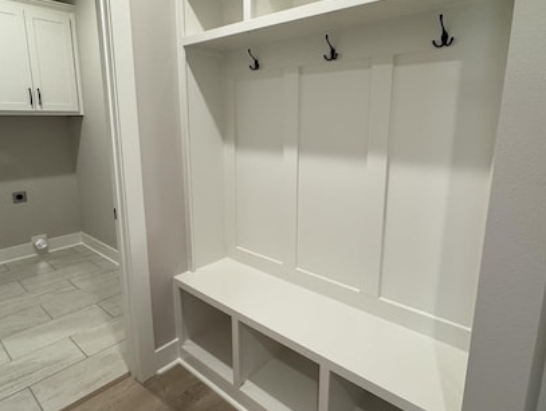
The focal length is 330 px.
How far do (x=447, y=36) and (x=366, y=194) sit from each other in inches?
25.2

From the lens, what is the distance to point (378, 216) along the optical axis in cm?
139

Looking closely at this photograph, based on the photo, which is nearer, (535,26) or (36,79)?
(535,26)

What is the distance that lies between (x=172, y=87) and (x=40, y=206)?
2.67 m

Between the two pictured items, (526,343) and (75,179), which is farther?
(75,179)

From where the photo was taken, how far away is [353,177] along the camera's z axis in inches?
56.8

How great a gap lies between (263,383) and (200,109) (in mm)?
1453

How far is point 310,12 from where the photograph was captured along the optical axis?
3.76 ft

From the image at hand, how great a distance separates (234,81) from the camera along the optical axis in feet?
5.87

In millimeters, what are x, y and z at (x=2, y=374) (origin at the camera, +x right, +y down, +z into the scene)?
(-1534, 942, 1904)

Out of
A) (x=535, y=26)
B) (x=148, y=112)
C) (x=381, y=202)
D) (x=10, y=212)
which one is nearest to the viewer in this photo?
(x=535, y=26)

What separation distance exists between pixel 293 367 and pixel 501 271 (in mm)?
1298

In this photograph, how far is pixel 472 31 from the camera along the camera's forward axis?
1048 mm

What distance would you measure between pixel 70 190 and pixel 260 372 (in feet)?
9.99

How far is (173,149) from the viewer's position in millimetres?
1746

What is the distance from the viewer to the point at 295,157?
1610 millimetres

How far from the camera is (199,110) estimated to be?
1.75 metres

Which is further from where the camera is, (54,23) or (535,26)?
(54,23)

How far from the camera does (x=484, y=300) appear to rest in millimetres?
843

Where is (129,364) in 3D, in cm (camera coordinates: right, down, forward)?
(-81, 89, 190)

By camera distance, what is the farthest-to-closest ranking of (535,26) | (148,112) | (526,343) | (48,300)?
(48,300)
(148,112)
(526,343)
(535,26)

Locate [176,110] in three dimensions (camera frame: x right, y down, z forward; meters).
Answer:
(-0.52, -0.51, 1.71)

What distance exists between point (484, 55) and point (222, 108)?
50.7 inches
